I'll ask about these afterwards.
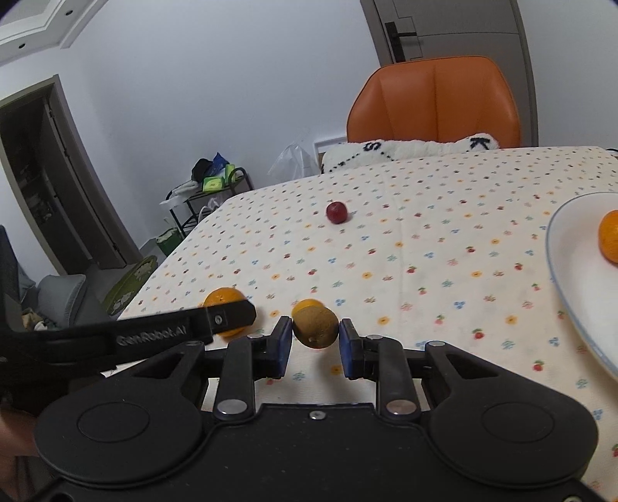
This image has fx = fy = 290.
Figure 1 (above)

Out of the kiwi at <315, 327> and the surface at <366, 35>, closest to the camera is the kiwi at <315, 327>.
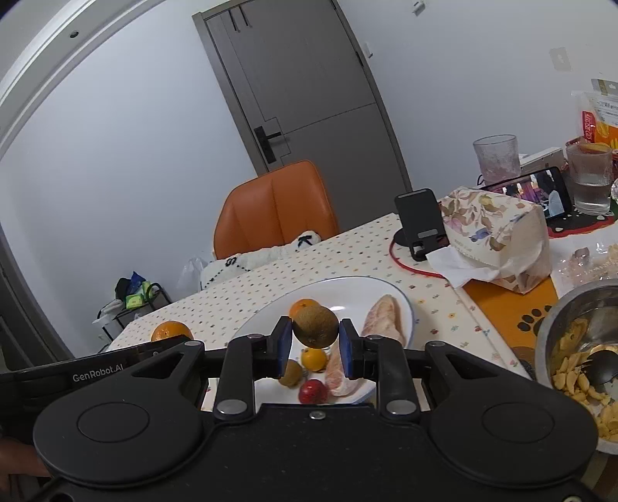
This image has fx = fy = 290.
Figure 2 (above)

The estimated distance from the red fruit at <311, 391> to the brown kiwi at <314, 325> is 0.11 metres.
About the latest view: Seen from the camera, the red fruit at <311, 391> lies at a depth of 0.22 metres.
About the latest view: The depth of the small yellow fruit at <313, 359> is 0.26 metres.
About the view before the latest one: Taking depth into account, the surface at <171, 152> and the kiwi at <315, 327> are 2.18 metres apart.
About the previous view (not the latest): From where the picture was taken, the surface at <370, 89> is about 0.69 metres away.
